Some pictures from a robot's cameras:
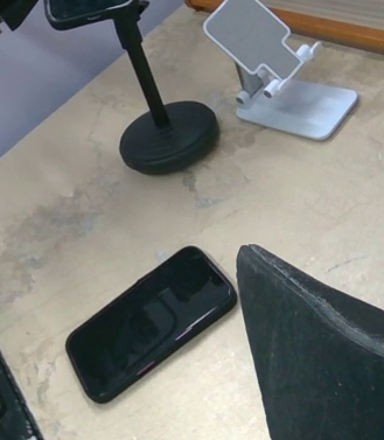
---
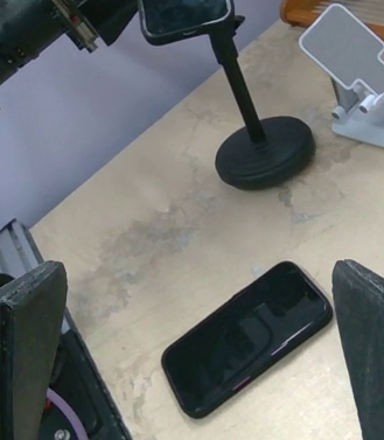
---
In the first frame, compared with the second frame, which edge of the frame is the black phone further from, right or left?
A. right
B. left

A.

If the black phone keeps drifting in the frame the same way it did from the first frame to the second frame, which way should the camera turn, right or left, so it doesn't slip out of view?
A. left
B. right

B.

